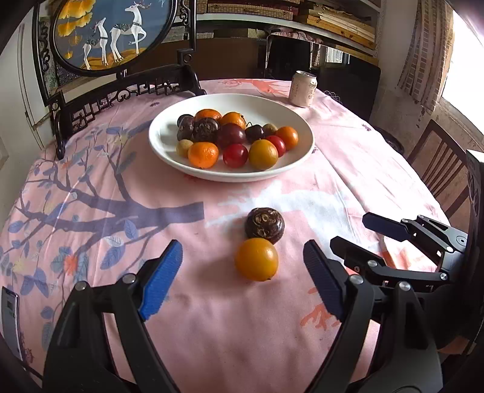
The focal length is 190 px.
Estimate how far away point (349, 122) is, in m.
0.38
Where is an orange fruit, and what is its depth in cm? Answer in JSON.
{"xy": [202, 153], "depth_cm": 21.2}
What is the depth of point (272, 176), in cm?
20.4
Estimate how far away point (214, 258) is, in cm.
16.5
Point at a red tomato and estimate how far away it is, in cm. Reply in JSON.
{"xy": [236, 154], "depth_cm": 22.2}
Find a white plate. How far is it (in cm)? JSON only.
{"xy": [261, 111], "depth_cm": 34.7}
